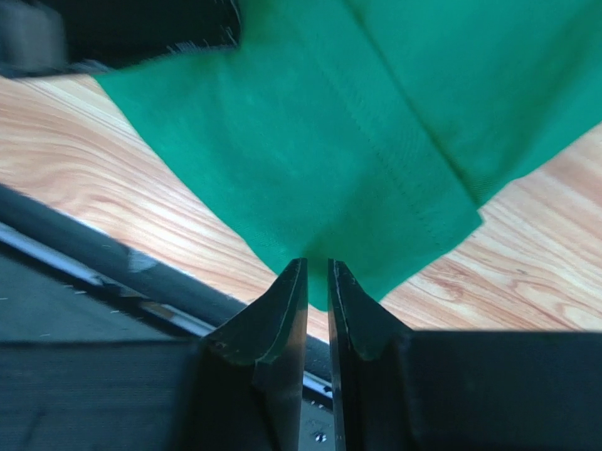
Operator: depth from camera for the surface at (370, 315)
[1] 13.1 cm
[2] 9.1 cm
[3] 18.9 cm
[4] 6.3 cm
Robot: [2] 9.1 cm
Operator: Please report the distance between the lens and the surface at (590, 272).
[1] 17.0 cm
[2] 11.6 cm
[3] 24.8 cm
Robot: [1] 17.0 cm
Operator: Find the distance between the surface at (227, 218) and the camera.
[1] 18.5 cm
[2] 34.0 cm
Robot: [1] 18.5 cm
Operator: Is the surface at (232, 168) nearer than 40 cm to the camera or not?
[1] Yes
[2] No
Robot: [1] Yes
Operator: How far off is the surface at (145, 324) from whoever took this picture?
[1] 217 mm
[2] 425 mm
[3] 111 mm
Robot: [1] 217 mm
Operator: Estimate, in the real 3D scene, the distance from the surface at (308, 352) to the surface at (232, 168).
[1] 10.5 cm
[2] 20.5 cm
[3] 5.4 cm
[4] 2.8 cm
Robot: [1] 10.5 cm
